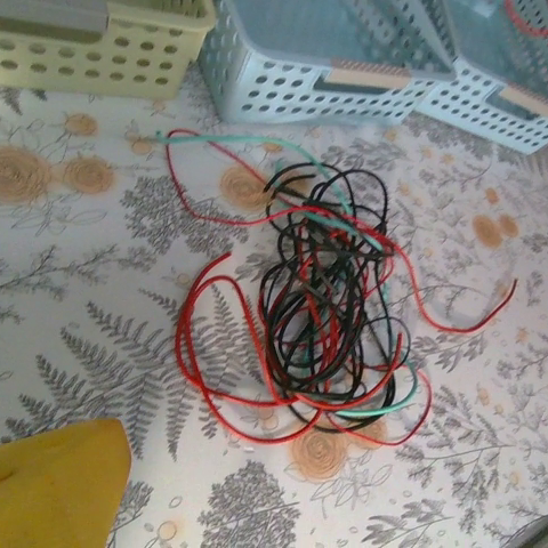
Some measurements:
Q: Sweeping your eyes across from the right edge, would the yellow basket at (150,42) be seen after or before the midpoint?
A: after
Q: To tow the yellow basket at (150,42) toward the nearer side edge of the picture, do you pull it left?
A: yes
